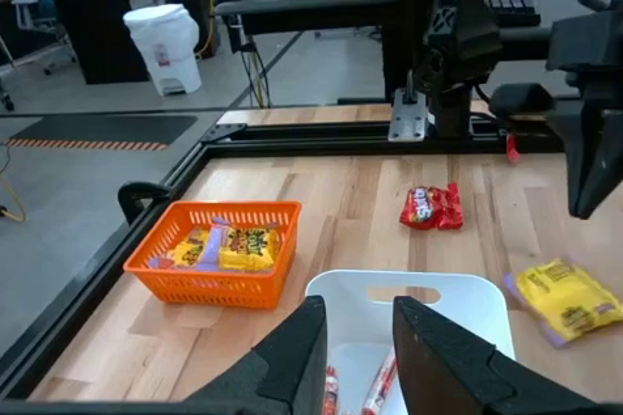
> If the shiny red packet at (x=432, y=210) were pushed sideways toward the image's nearest edge, would it go right or left?
right
> Should a rope on the shiny red packet at (x=432, y=210) be pulled leftwards to centre it in the frame?
yes
> Which half, bottom or top, does the yellow packet at (x=575, y=306) occupy after the frame is given a three-quarter turn anticlockwise?
bottom
